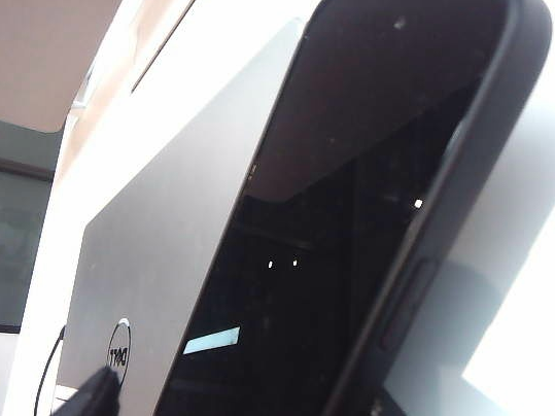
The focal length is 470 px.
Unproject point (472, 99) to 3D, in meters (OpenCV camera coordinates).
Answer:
(0.033, -0.018, 0.078)

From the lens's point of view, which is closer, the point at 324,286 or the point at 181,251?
the point at 324,286

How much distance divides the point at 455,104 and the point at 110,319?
214 millimetres

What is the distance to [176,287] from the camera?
0.181 metres

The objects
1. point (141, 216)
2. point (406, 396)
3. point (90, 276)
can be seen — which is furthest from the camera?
point (90, 276)

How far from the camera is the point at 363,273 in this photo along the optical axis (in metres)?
0.090

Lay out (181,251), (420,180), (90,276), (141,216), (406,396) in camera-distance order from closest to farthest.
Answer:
(420,180) → (406,396) → (181,251) → (141,216) → (90,276)

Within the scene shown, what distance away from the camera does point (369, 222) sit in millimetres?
92

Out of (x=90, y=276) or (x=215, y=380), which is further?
(x=90, y=276)

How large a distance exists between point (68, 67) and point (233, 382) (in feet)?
2.194

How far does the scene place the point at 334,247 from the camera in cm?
9.8

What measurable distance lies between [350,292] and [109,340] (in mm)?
184

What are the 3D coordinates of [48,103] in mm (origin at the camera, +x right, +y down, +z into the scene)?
(-366, -167, 756)

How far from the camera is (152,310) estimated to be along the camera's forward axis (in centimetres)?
19.6

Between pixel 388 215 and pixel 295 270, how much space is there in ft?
0.095

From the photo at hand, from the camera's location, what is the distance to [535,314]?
8.5 cm

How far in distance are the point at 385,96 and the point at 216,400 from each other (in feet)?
0.277

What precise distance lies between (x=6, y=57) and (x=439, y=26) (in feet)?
2.283

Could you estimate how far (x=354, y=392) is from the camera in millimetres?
87

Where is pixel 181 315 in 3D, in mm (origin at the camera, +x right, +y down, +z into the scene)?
(-35, 39, 171)

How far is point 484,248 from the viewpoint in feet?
0.318

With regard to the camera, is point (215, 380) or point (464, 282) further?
point (215, 380)

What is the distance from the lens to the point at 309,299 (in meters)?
0.101
